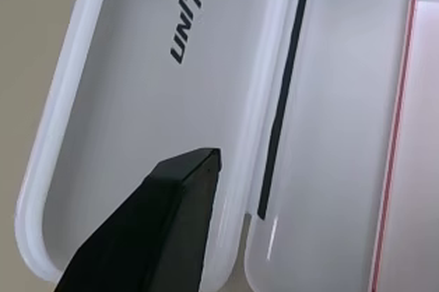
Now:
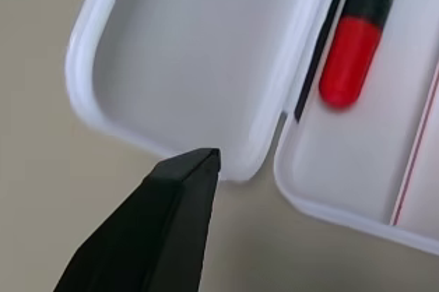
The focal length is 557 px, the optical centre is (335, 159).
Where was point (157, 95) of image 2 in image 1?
hidden
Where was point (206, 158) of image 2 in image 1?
on the gripper
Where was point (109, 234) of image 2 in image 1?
on the gripper
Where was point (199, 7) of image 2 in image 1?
[145, 135]
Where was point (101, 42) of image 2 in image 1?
[47, 195]
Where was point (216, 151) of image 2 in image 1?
on the gripper
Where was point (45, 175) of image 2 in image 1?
out of view
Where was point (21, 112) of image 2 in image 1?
out of view
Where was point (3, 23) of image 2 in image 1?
out of view
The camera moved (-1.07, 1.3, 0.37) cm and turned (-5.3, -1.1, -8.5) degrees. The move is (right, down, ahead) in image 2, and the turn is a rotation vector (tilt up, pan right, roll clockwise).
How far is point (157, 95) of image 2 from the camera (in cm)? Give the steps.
In image 1: hidden, so can't triangulate
Depth ~ 14.3 cm
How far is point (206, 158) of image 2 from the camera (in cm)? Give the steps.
In image 1: it moves with the camera, so can't triangulate
Depth ~ 11.3 cm
